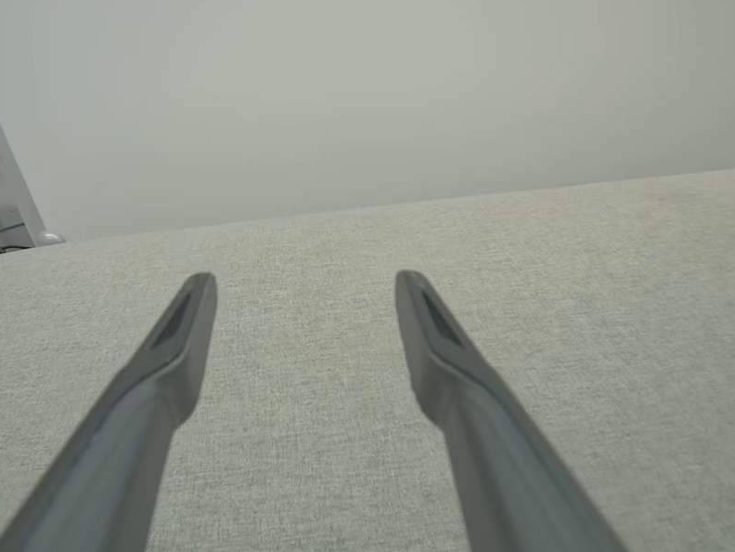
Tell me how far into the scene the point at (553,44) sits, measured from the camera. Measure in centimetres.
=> Looks like 56cm.
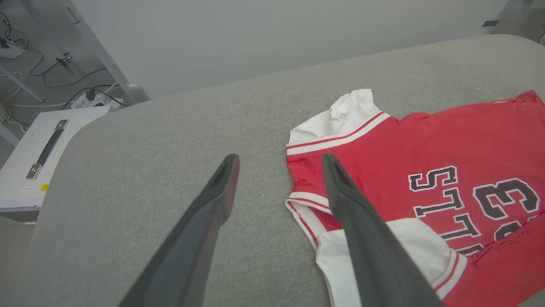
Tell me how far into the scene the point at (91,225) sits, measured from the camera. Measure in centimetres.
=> Looks like 26cm.
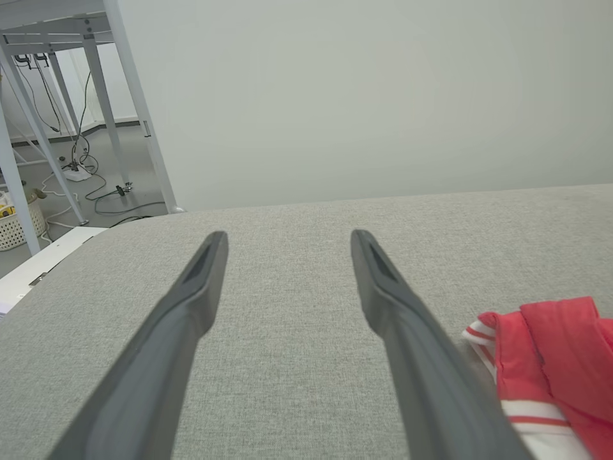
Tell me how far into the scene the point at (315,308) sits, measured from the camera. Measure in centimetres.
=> Looks like 28cm.
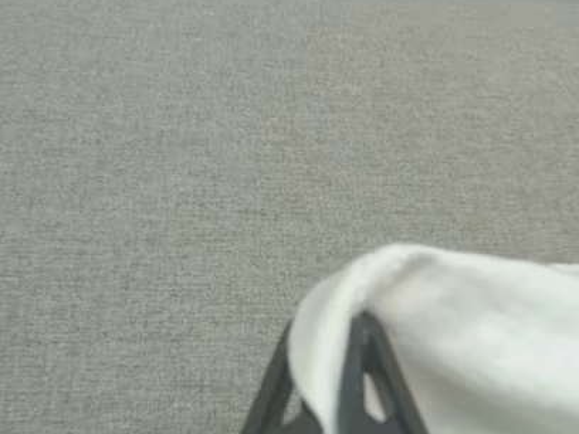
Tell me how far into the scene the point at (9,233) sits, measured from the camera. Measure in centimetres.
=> Looks like 23cm.
